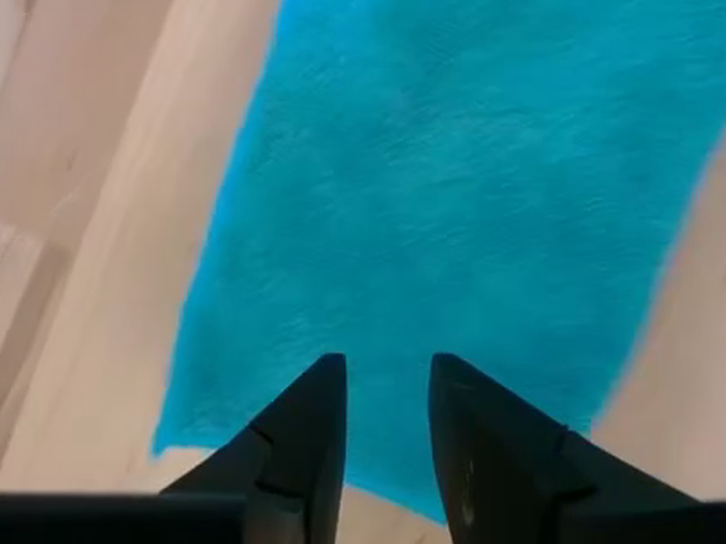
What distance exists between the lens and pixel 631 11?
18.0 centimetres

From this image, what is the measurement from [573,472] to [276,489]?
0.032 meters

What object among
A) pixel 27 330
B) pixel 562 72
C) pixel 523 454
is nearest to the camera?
pixel 523 454

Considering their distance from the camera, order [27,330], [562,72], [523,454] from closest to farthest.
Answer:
[523,454]
[562,72]
[27,330]

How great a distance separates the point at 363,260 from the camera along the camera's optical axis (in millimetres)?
193

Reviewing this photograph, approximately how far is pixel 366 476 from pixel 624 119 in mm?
142

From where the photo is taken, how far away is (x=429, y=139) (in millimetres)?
187

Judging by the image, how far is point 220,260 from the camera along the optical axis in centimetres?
19.7

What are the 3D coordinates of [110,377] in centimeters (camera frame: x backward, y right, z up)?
(-20.4, -9.1, -3.8)

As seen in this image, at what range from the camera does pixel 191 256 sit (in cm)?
19.8

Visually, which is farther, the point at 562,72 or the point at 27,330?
the point at 27,330

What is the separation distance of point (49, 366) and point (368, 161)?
136mm

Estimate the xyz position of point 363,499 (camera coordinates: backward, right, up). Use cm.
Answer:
(-20.0, 0.0, -7.9)

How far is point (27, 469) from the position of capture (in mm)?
209

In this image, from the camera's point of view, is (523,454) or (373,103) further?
(373,103)

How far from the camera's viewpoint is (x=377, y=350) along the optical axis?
196mm

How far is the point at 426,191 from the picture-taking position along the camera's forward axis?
0.189 meters

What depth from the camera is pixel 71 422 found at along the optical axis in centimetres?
20.7

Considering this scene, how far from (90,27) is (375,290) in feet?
0.432

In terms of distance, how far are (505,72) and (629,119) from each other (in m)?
0.041

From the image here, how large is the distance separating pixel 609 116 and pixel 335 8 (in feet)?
0.302

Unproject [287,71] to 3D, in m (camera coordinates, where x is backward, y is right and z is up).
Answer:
(-0.190, -0.025, 0.065)
